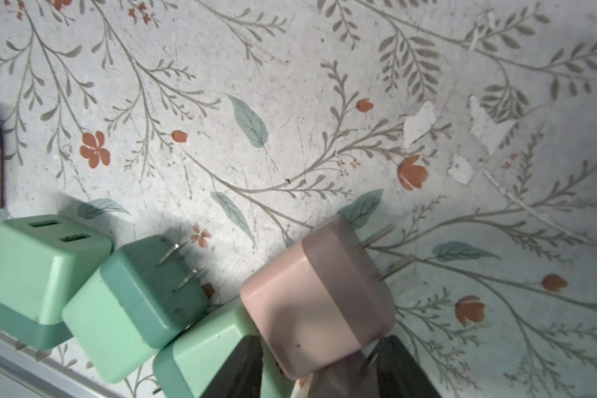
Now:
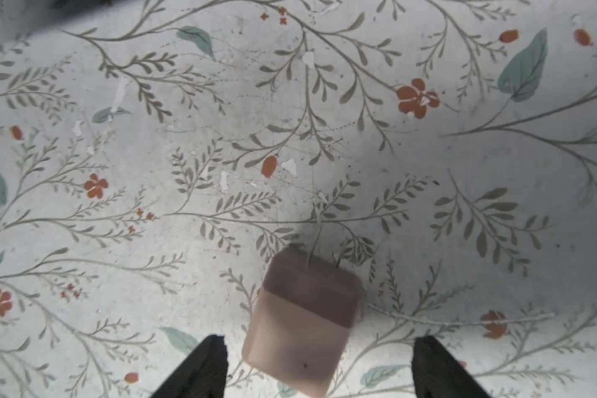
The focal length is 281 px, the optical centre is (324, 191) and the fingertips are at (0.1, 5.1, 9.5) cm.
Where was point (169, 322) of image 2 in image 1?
[241, 94]
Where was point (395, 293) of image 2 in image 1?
[524, 172]
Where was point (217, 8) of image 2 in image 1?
out of view
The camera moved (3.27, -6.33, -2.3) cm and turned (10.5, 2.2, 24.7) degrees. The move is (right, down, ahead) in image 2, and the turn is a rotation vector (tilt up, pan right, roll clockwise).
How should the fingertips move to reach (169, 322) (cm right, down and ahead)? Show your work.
Match in image 1: (241, 94)
Lens distortion: small, but non-square pixels can throw off triangulation
Estimated depth ~ 15.1 cm
Right of the camera ~ -8.3 cm
Down from the camera ~ 6.6 cm
From the fingertips = (right, down, depth) - fingertips = (-8.3, 6.6, 15.1) - (0.1, 5.1, 9.5) = (-8.4, 1.5, 5.6) cm
Would closing now pinch that exact spot? no
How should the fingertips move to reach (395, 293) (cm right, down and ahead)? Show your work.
Match in image 1: (524, 172)
Lens distortion: small
Corrected for the turn = (524, 172) rotated by (-10.5, -2.2, -24.7) degrees = (490, 146)
Parallax in y = 146 - 293 = -147 px
Pixels from centre = 146 - 191 = -45 px
Depth = (focal length * move down - pixels from centre * move ahead) / parallax = (281 * (-6.33) - (-45) * (-2.3)) / (-147) = (-1778.73 - 103.5) / (-147) = -1882.23 / (-147) = 12.8 cm
Right of the camera ~ 3.2 cm
Down from the camera ~ 4.3 cm
From the fingertips = (right, down, depth) - fingertips = (3.2, 4.3, 12.8) - (0.1, 5.1, 9.5) = (3.1, -0.8, 3.3) cm
Would closing now pinch that exact spot? no
